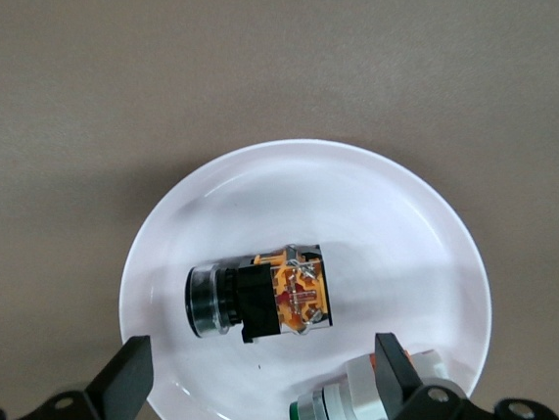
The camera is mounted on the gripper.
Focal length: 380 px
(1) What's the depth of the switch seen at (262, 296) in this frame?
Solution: 7.0 in
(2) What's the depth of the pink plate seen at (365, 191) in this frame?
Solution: 7.4 in
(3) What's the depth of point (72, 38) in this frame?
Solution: 7.4 in
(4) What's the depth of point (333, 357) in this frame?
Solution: 8.2 in
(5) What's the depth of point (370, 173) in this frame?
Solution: 7.2 in
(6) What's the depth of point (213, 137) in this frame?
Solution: 7.6 in
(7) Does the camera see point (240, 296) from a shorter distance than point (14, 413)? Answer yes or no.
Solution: yes
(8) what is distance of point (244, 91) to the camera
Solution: 7.4 in
